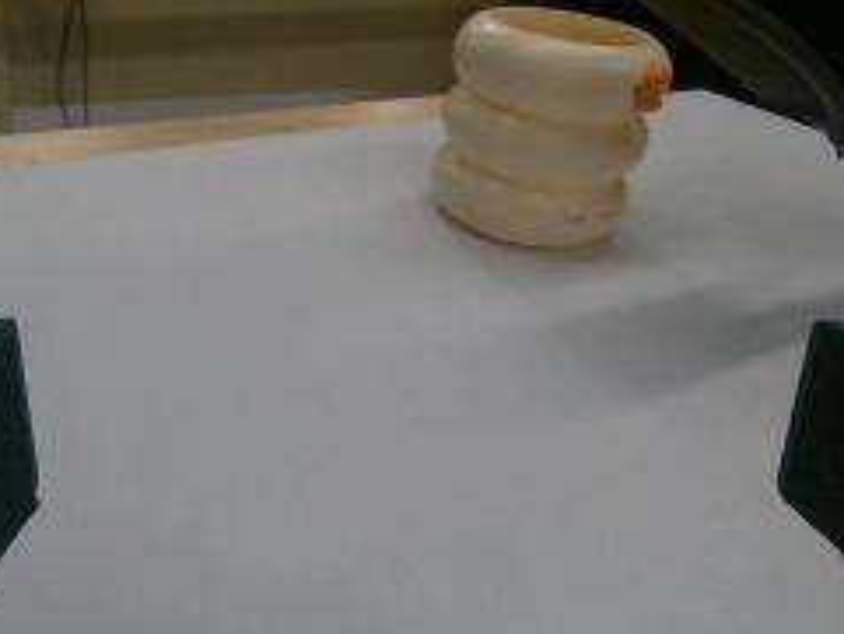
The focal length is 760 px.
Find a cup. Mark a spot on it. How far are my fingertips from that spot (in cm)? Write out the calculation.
Where the fingertips would meet: at (390, 383), depth ≈ 11.4 cm
Cup: at (565, 71), depth ≈ 33.3 cm
Forward = object depth − fingertip depth = 33.3 − 11.4 = 21.9 cm
Right of the fingertips ≈ 9.6 cm
Down from the fingertips ≈ -12.2 cm
Distance = √(forward² + right² + down²) = √(21.9² + 9.6² + (-12.2)²) = 26.8 cm
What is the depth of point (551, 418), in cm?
27.5
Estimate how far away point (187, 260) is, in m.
0.346
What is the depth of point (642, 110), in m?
0.342
